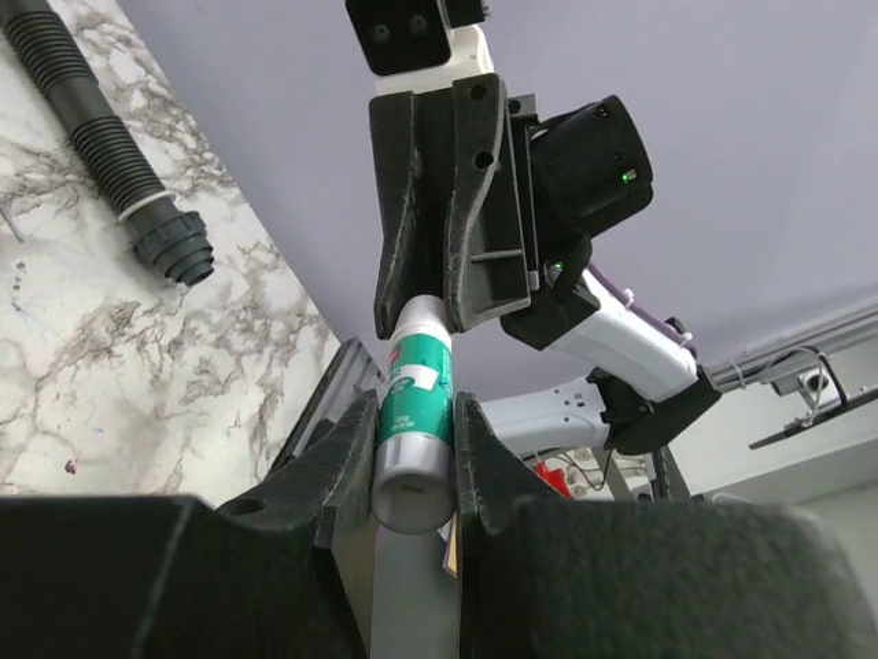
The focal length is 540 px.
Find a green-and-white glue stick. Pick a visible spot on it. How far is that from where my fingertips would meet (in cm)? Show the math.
Where the fingertips would meet: pixel (419, 404), depth ≈ 14.9 cm
Green-and-white glue stick: pixel (413, 490), depth ≈ 11.1 cm
Ahead = object depth - fingertip depth = 11.1 - 14.9 = -3.8 cm
Right of the fingertips ≈ 0.1 cm
Down from the fingertips ≈ 1.3 cm
Total distance = √(ahead² + right² + down²) = √((-3.8)² + 0.1² + 1.3²) = 4.0 cm
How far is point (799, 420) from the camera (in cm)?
70.5
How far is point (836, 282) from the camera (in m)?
0.760
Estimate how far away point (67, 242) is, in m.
0.444
